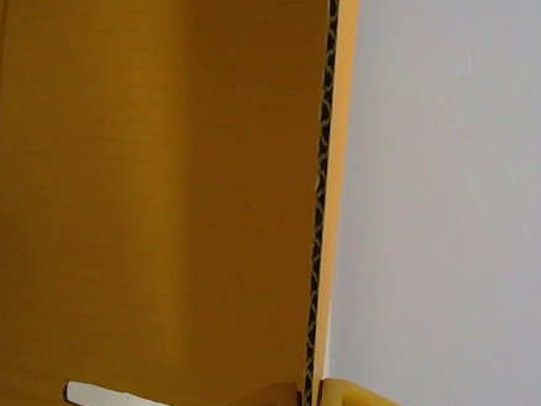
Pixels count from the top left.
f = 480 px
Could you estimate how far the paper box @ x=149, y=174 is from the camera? Around 9.9 centimetres
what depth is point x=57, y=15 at Around 10.4 centimetres
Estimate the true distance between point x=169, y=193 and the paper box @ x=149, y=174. Around 0.6 centimetres
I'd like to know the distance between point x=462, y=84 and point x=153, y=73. Around 35.8 centimetres
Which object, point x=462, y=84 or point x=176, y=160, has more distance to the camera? Point x=462, y=84
